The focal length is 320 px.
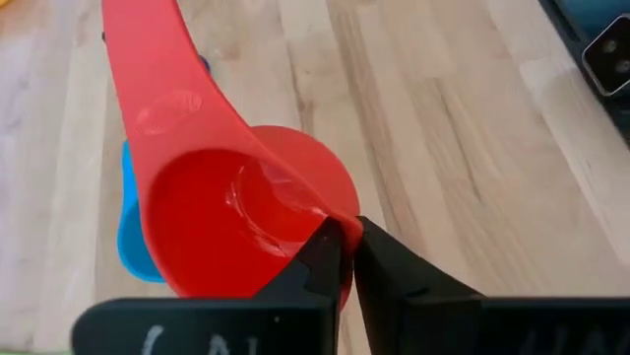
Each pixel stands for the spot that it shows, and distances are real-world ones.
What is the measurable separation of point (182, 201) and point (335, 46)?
0.231 metres

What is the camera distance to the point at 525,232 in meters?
0.219

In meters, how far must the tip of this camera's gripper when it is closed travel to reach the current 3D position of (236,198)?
0.051

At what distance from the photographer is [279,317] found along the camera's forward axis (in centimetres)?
3.5

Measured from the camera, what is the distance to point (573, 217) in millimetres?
218

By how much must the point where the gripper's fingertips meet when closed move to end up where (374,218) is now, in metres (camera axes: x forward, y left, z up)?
(0.127, -0.032, -0.009)

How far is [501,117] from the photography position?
0.820 feet

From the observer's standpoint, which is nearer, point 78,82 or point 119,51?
point 119,51

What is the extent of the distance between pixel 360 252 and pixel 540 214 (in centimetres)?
19.6

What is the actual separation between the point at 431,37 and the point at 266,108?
16.1 centimetres

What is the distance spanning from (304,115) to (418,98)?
0.318ft

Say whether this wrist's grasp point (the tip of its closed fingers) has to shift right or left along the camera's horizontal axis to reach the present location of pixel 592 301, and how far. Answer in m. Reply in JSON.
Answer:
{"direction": "right", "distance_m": 0.020}

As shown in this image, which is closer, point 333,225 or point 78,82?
point 333,225

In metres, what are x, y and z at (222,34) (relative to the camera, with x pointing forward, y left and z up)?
(0.322, 0.096, 0.149)

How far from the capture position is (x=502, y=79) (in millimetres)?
261

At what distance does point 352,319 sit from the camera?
21.5cm

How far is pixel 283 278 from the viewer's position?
65 millimetres

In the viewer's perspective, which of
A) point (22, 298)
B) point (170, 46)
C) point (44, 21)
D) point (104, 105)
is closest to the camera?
point (170, 46)

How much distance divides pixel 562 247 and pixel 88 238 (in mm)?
361

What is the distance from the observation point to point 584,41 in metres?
0.261

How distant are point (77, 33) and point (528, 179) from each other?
470 millimetres

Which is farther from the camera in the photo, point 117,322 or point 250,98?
point 250,98

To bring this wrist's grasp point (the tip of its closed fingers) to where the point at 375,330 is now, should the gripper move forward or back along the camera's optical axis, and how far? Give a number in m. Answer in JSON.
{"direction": "back", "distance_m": 0.031}

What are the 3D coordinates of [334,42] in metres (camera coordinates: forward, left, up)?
(0.298, -0.015, 0.129)

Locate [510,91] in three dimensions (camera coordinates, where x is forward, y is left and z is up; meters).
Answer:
(0.256, -0.156, 0.072)

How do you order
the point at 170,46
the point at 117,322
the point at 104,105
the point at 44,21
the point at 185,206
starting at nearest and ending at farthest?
the point at 117,322, the point at 170,46, the point at 185,206, the point at 104,105, the point at 44,21

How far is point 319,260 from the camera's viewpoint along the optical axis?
2.87 inches
